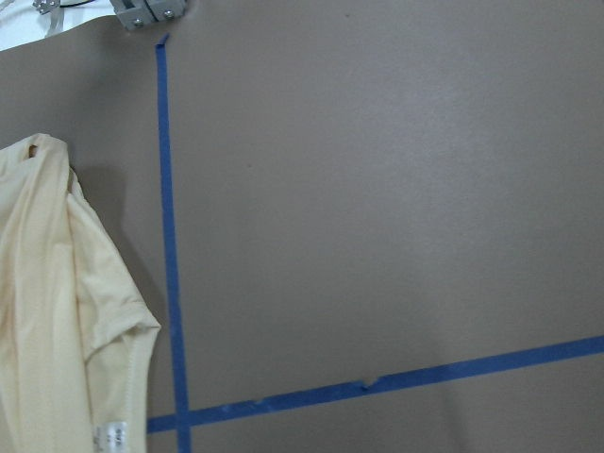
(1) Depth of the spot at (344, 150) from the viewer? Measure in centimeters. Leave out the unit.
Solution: 35.7
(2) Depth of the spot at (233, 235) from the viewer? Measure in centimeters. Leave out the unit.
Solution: 34.6
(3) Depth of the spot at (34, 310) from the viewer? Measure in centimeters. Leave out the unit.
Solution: 34.3
